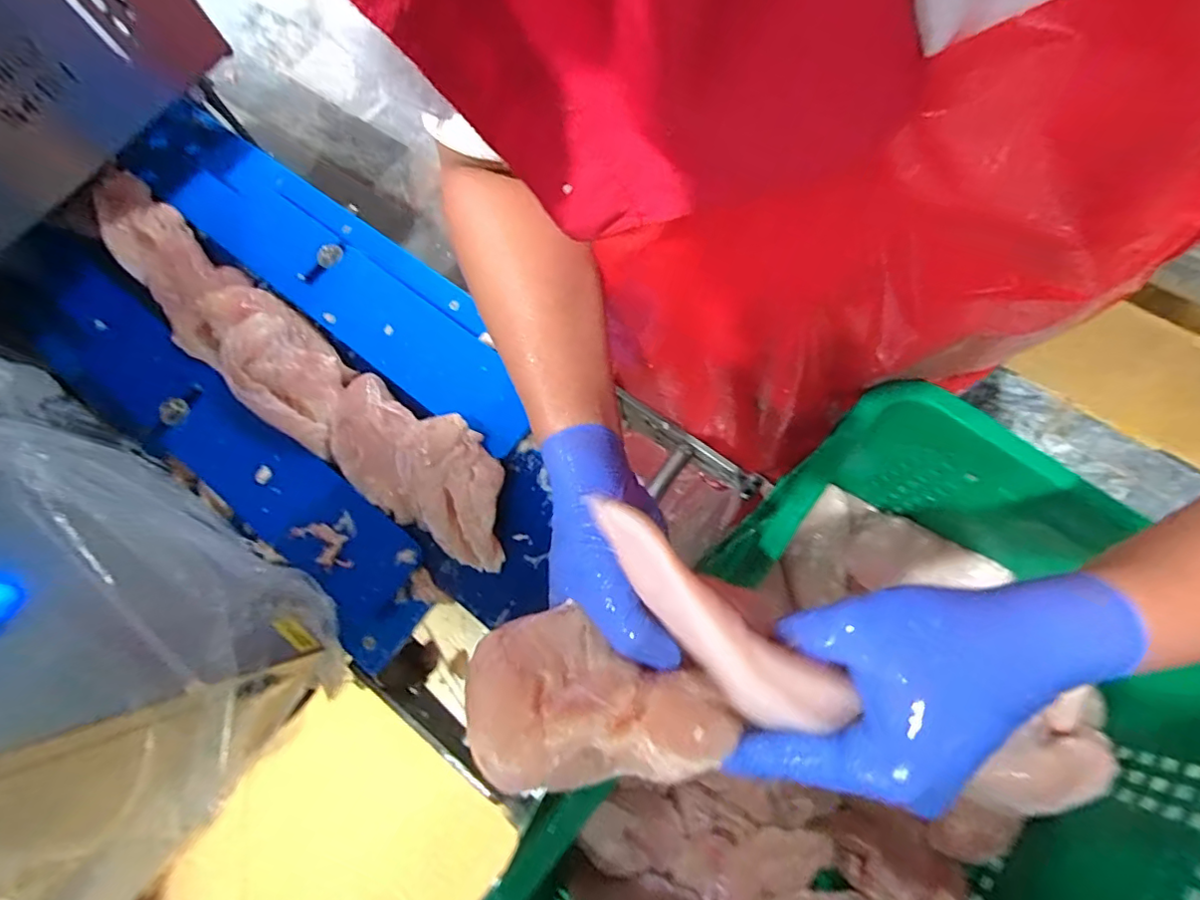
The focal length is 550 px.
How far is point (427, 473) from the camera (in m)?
0.51
